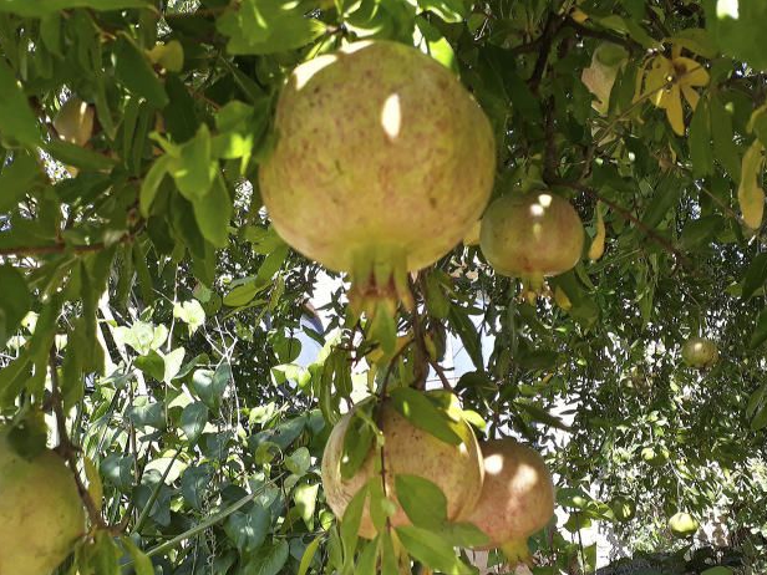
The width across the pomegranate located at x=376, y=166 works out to 3.6 inches.
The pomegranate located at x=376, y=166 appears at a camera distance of 16.4 inches.
